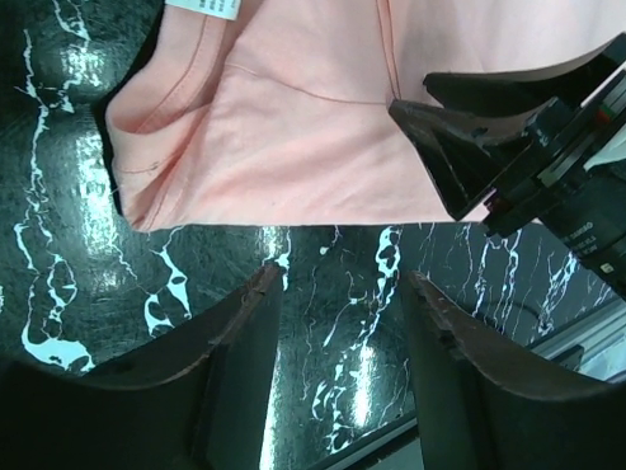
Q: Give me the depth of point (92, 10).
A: 20.1 cm
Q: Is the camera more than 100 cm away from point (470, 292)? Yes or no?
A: no
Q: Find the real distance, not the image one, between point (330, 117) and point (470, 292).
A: 25.8 cm
